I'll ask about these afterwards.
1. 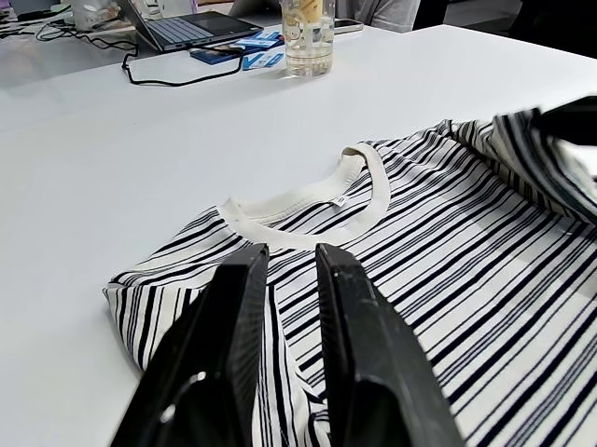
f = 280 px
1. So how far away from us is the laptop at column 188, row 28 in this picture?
About 69.1cm from the camera.
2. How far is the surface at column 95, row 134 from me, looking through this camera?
It's 35.6cm away.
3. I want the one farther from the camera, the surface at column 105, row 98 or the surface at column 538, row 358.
The surface at column 105, row 98, I'd say.
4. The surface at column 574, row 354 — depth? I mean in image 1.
Close to 15.7cm.
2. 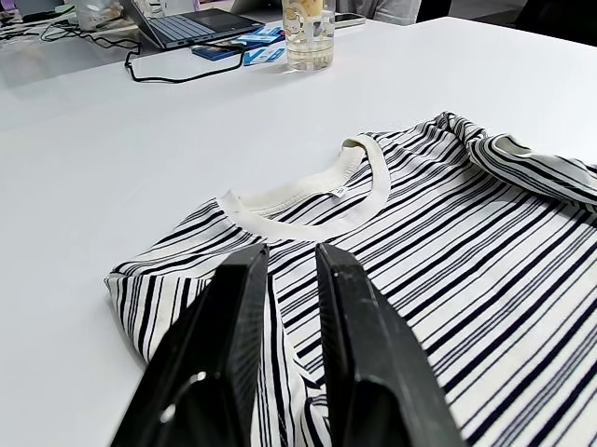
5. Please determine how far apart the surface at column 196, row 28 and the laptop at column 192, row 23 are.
roughly 5.7cm
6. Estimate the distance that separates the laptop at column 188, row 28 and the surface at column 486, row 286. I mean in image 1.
Approximately 84.3cm.
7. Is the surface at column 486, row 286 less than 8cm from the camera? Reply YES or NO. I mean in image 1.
NO
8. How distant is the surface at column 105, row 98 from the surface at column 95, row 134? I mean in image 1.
Best guess: 12.1cm.
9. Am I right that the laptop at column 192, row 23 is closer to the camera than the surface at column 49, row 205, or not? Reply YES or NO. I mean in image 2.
NO
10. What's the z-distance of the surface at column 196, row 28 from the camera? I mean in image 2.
67.7cm or so.
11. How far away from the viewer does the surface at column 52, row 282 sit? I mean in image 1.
Roughly 20.5cm.
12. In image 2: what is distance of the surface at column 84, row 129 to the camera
It's about 36.5cm away.
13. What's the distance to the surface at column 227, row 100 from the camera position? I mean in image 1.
Roughly 41.2cm from the viewpoint.
